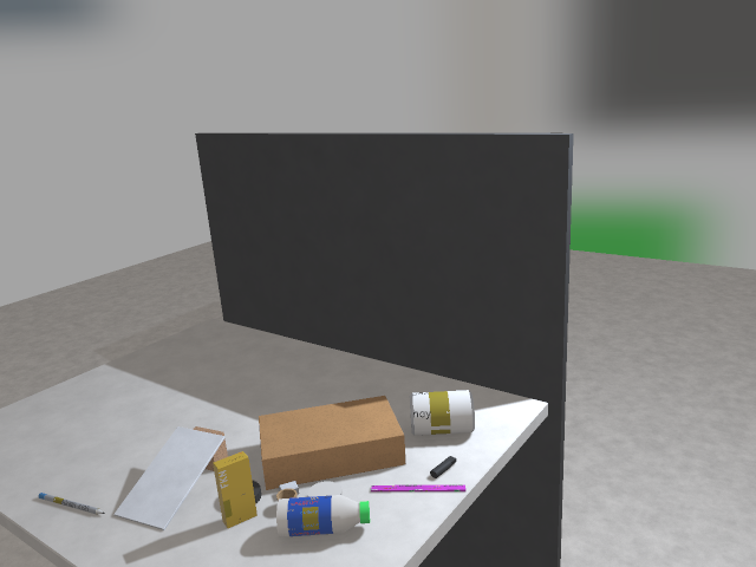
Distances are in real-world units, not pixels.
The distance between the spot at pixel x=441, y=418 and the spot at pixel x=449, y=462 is 86 mm.
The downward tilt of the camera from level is 18°.
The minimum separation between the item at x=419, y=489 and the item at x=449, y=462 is 19 mm.
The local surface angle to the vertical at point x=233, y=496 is 0°.
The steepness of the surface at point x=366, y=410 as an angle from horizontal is 0°.
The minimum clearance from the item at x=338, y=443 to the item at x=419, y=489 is 42 mm.
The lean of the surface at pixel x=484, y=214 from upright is 0°.
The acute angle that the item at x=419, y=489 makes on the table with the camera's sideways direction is 5°.
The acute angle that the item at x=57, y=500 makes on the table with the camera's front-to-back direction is 65°.
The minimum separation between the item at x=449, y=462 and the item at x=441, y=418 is 61 mm.
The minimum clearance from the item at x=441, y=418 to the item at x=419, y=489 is 126 mm.
